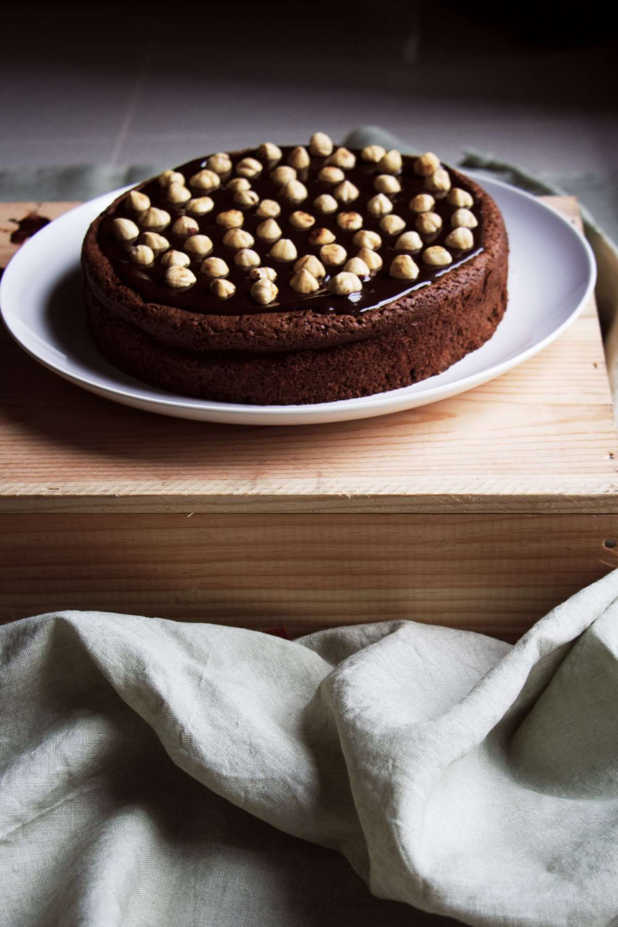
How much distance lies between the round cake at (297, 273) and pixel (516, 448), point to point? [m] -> 0.142 m
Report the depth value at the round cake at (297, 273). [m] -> 0.835 m
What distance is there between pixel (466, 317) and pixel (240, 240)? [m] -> 0.126 m
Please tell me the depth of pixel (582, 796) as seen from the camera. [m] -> 0.763 m
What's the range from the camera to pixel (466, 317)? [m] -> 0.860 m
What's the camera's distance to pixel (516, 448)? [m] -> 0.828 m
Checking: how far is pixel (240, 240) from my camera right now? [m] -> 0.867 m
